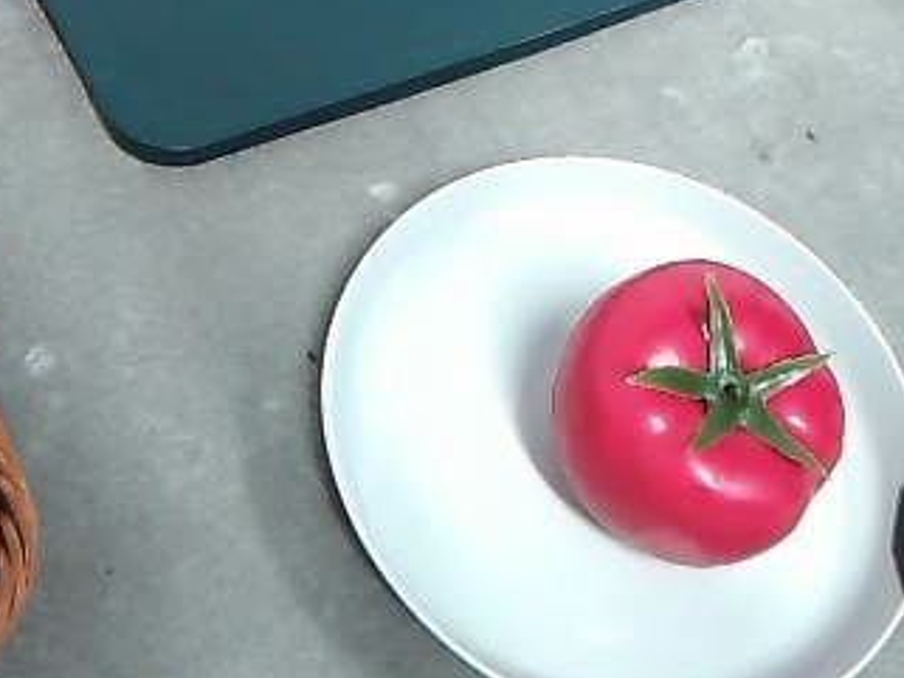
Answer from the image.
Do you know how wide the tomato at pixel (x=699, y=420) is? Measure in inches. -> 3.0 in
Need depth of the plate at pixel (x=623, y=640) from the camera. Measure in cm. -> 35.7 cm
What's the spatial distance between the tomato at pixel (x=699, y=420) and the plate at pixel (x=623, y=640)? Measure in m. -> 0.071 m
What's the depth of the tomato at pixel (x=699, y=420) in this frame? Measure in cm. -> 33.2 cm
